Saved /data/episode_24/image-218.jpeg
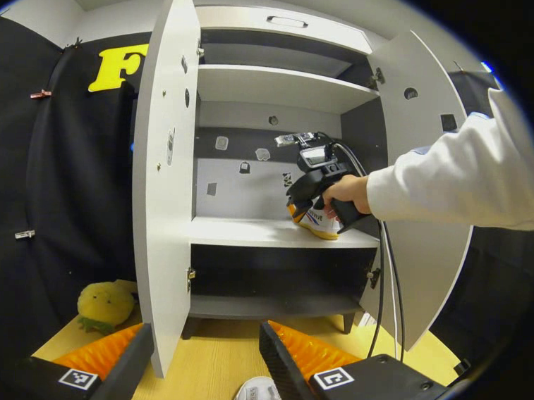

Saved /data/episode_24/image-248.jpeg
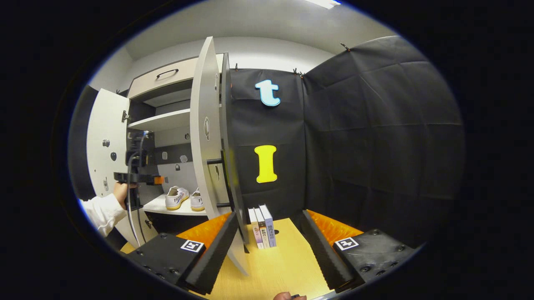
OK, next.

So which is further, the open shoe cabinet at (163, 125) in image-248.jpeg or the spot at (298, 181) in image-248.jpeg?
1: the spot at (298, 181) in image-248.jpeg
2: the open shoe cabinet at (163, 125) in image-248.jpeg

1

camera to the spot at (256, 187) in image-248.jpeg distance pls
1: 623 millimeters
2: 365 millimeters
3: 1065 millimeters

3

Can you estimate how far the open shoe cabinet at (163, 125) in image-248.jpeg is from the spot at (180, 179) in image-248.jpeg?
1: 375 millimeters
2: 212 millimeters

1

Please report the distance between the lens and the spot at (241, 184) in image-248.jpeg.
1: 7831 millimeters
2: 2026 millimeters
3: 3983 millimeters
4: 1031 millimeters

4

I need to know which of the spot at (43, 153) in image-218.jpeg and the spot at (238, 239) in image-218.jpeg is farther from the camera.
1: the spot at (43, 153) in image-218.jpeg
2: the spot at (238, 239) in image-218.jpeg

1

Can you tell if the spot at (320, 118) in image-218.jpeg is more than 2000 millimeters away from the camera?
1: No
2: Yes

1

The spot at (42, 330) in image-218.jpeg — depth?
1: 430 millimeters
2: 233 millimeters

1

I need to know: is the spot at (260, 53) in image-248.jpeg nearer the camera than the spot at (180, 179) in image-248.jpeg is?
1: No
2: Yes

1

